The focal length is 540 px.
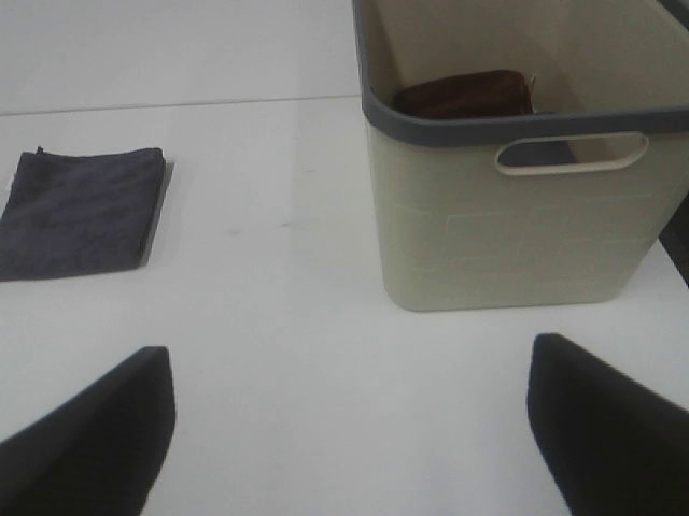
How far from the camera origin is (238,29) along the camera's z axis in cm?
86.9

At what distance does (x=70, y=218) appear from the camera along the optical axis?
0.555m

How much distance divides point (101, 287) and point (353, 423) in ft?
0.900

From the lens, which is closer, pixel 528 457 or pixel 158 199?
pixel 528 457

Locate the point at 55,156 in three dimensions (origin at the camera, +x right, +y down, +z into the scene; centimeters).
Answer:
(-32.5, -9.4, 61.0)

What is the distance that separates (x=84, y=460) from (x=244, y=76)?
744mm

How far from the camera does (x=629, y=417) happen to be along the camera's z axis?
3.29 inches

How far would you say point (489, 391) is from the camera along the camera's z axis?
423 millimetres

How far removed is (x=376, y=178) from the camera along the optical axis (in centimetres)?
38.4

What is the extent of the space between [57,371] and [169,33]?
608 millimetres

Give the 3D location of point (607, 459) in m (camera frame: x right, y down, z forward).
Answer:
(0.044, 0.037, 0.090)

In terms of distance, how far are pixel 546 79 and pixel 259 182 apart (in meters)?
0.361

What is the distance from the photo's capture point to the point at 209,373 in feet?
1.460

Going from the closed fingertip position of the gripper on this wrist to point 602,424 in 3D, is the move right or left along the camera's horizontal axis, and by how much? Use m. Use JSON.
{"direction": "right", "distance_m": 0.043}

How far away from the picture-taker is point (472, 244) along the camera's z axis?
1.306 feet

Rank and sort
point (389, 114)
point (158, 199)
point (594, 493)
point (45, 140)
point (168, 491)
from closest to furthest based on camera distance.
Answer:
1. point (594, 493)
2. point (389, 114)
3. point (168, 491)
4. point (158, 199)
5. point (45, 140)

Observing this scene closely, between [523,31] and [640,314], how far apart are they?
1.150 ft

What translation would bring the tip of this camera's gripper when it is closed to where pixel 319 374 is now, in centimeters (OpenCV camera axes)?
(-2.1, 7.9, 31.9)

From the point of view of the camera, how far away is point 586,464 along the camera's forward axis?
9.7cm

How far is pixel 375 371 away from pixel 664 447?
0.374 meters

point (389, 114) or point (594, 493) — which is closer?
point (594, 493)

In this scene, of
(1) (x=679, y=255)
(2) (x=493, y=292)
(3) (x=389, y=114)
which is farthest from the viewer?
(1) (x=679, y=255)

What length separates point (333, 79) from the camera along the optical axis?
0.756 m

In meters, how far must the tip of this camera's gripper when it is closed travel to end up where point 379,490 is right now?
0.294

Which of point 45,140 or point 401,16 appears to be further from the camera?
point 45,140

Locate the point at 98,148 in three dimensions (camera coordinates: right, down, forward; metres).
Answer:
(-0.302, -0.111, 0.665)

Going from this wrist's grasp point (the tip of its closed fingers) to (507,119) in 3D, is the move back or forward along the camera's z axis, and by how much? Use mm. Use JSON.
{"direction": "forward", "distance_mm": 189}
